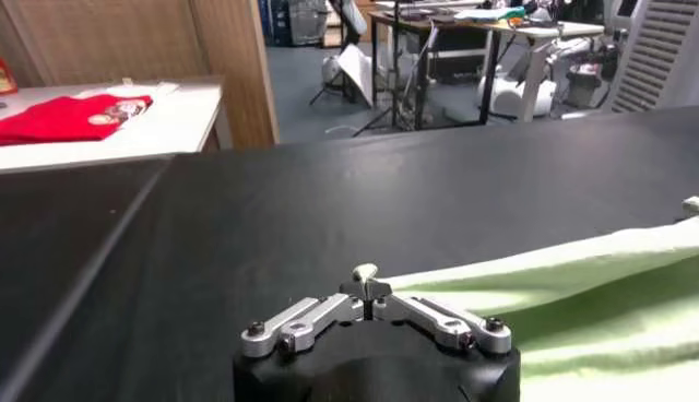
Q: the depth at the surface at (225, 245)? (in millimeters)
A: around 384 millimeters
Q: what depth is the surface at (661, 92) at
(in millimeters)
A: around 1212 millimeters
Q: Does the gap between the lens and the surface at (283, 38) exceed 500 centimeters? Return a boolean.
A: true
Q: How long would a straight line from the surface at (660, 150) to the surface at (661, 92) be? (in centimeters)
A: around 94.4 centimeters
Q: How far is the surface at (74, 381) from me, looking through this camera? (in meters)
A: around 0.257 meters
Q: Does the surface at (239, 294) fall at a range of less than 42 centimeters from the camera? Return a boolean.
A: true
